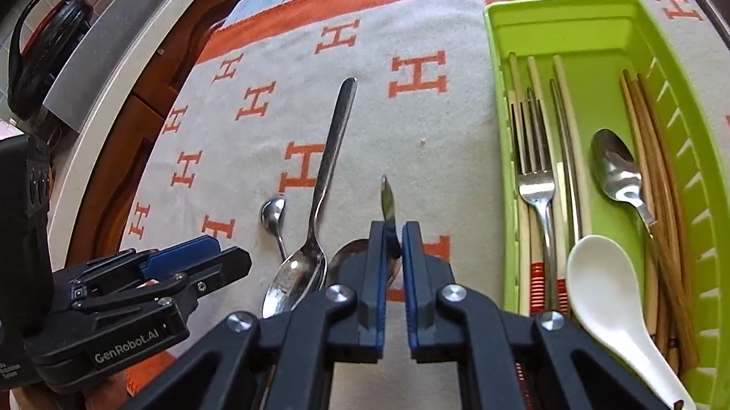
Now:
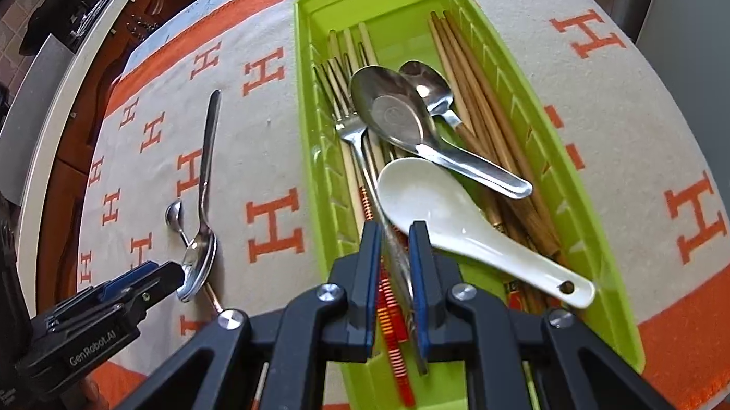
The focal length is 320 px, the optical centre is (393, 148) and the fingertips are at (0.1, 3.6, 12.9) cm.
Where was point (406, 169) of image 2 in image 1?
[591, 249]
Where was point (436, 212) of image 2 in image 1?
[606, 308]
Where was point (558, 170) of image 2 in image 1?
[724, 295]
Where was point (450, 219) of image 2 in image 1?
[619, 316]
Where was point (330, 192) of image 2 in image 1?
[508, 262]
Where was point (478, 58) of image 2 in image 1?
[672, 145]
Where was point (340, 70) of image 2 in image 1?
[530, 110]
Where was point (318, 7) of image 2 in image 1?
[508, 22]
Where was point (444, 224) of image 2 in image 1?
[613, 320]
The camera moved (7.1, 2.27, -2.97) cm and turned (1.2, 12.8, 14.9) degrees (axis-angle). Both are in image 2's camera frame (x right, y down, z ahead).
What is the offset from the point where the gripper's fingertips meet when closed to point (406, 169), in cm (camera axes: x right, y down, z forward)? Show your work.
In image 1: (591, 249)
Lens distortion: too large to triangulate
Estimated depth ~ 17.2 cm
Right of the camera = (x - centre x) * depth / focal length = (406 - 393) * 17.2 / 320 = 0.7 cm
Down from the camera = (y - centre y) * depth / focal length = (169 - 148) * 17.2 / 320 = 1.1 cm
Offset = (right, down, depth) - fingertips = (0.7, 1.1, 17.2) - (0.1, 3.6, 12.9) = (0.6, -2.5, 4.3) cm
Would closing now pinch that exact spot? no
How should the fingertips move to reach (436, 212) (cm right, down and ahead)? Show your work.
In image 1: (606, 308)
Lens distortion: too large to triangulate
Estimated depth ~ 16.4 cm
Right of the camera = (x - centre x) * depth / focal length = (436 - 393) * 16.4 / 320 = 2.2 cm
Down from the camera = (y - centre y) * depth / focal length = (212 - 148) * 16.4 / 320 = 3.3 cm
Offset = (right, down, depth) - fingertips = (2.2, 3.3, 16.4) - (0.1, 3.6, 12.9) = (2.1, -0.3, 3.5) cm
Would closing now pinch that exact spot? no
